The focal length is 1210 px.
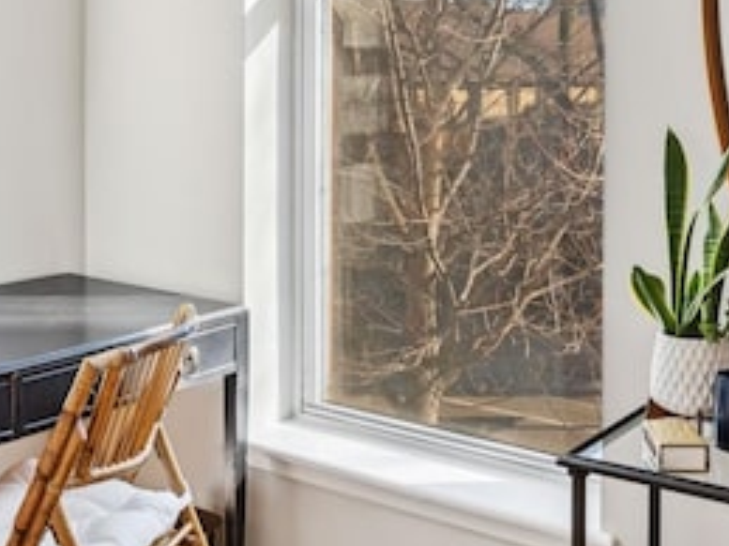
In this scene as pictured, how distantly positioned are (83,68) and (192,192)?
496mm

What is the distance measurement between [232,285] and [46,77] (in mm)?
724

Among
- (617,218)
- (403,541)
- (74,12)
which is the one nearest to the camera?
(617,218)

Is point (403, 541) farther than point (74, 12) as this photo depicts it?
No

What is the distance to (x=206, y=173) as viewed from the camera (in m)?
2.79

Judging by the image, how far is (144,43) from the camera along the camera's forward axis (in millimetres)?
2896

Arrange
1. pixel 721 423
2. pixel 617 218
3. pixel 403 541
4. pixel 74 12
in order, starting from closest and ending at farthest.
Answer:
pixel 721 423 < pixel 617 218 < pixel 403 541 < pixel 74 12

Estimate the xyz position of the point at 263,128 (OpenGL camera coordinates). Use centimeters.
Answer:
(-23, 33, -274)

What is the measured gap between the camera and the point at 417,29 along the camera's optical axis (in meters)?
2.61

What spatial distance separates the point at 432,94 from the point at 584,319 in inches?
23.2

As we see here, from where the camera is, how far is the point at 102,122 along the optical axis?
3009 mm

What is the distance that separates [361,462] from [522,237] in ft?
1.96

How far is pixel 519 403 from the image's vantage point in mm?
2550

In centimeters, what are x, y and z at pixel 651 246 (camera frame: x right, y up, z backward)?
(50, 5, -211)

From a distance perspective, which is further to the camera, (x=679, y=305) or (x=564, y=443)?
(x=564, y=443)

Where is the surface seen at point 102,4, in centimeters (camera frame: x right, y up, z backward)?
(-65, 67, -298)

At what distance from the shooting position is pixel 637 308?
6.98 ft

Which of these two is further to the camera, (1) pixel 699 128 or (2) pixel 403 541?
(2) pixel 403 541

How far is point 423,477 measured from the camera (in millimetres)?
2539

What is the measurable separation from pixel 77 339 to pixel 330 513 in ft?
2.26

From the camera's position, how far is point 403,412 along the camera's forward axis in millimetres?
2746

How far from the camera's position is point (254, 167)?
2.74 m

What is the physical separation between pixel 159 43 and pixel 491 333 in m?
1.06
